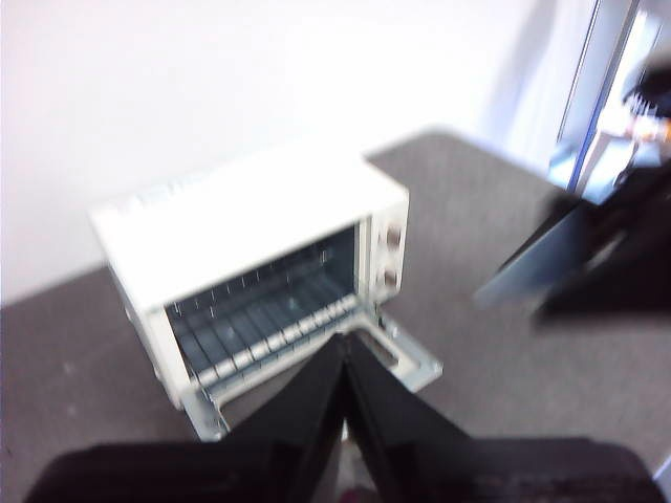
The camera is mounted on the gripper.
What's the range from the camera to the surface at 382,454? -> Depth: 7.4 cm.
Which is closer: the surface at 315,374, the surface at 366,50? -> The surface at 315,374 is nearer.
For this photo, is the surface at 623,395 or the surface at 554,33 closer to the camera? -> That's the surface at 623,395.
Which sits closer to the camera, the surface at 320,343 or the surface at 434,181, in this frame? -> Looks like the surface at 320,343.
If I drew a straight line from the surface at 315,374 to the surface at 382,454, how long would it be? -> Looks like 3.1 cm.
